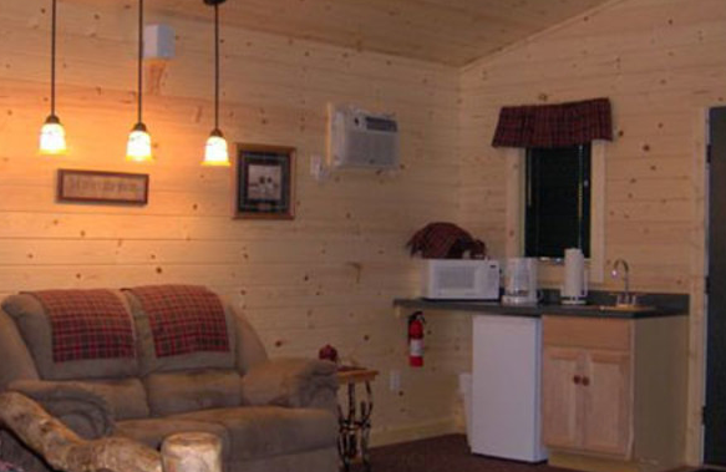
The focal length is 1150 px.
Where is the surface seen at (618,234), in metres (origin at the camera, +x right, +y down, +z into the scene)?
(1.47, -0.01, 6.71)

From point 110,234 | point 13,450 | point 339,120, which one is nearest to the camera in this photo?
point 13,450

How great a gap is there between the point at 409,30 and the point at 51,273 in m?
2.58

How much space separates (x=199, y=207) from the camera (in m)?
6.03

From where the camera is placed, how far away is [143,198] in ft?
18.9

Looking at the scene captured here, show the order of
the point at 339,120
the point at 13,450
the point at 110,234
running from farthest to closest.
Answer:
the point at 339,120
the point at 110,234
the point at 13,450

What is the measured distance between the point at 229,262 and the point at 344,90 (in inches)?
52.1

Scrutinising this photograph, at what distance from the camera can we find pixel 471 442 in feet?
21.9

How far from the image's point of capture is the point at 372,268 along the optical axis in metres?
6.96

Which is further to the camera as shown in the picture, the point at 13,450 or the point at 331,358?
the point at 331,358

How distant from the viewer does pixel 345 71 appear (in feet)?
22.3

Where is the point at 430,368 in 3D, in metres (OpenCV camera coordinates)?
(0.43, 0.84, 7.30)

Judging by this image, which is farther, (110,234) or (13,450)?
(110,234)

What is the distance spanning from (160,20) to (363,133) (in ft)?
4.86

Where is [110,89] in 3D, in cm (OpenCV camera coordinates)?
(-124, -72, 563)

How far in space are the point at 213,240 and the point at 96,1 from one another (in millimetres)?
1371

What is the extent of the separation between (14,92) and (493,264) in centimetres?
302

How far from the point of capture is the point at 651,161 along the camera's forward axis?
659cm

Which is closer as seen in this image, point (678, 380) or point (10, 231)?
point (10, 231)

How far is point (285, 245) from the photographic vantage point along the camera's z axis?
6.44m

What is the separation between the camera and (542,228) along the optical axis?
7.12 meters

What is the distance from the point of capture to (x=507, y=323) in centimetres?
651

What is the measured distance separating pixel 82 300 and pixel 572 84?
335 centimetres
